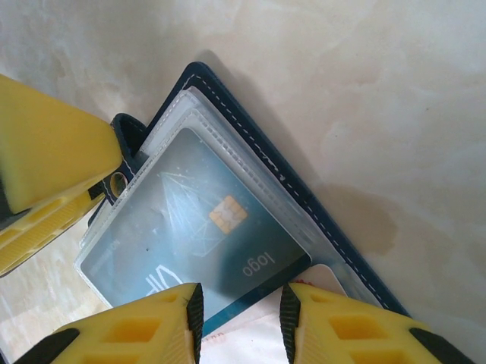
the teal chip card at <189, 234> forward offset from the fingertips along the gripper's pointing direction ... 1.2 cm.
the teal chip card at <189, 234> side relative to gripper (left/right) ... Left.
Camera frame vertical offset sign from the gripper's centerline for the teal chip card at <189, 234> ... Up.
